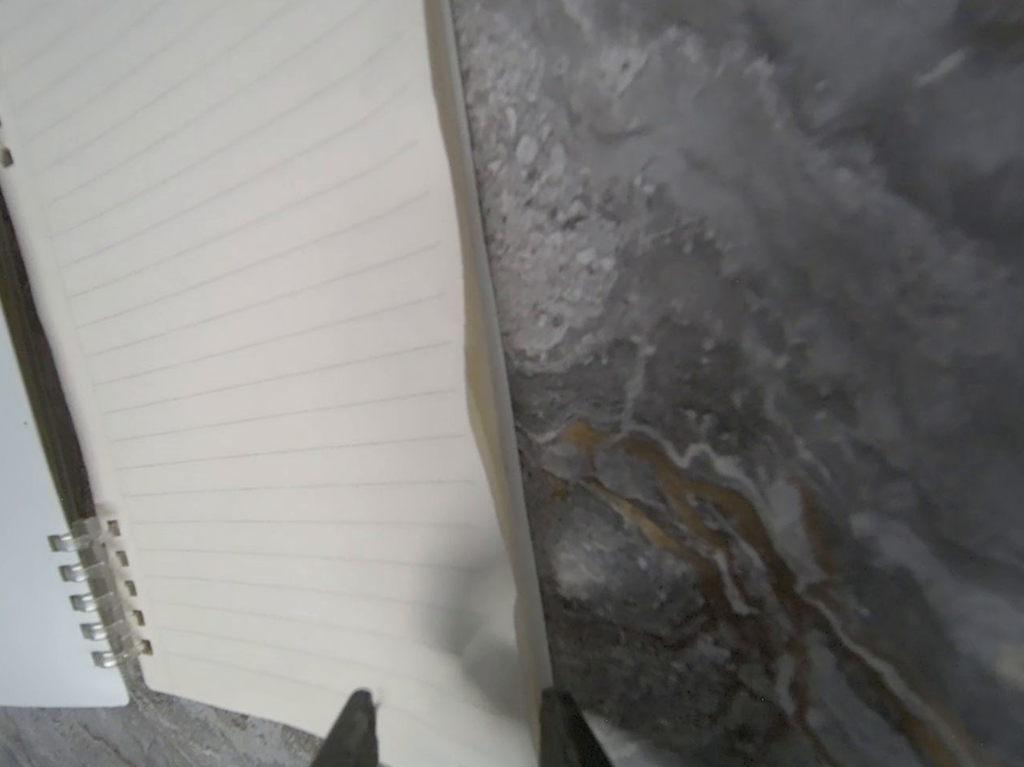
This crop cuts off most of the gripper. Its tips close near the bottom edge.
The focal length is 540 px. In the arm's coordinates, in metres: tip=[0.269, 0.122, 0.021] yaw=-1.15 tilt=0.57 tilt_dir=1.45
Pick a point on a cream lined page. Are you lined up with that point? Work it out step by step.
Cream lined page: pixel (228, 191)
Going straight down, the gripper lands at: (505, 672)
Gap right in the picture: about -0.058 m
Gap up in the picture: about 0.090 m
Picture right, in the arm's axes = (cos(yaw), sin(yaw)) = (cos(-1.15), sin(-1.15)) = (0.408, -0.913)
Picture up, in the arm's axes = (-sin(yaw), cos(yaw)) = (0.913, 0.408)
Move = gap right * picture right + gap up * picture up = -0.058 * (0.408, -0.913) + 0.090 * (0.913, 0.408) = (0.059, 0.090) m
New position = tip + move = (0.269, 0.122) + (0.059, 0.090) = (0.328, 0.212) m
Length of the move = sqrt(0.059^2 + 0.090^2) = 0.108 m
Lined up (within 0.02 m)? 0.108 >= 0.02, so no
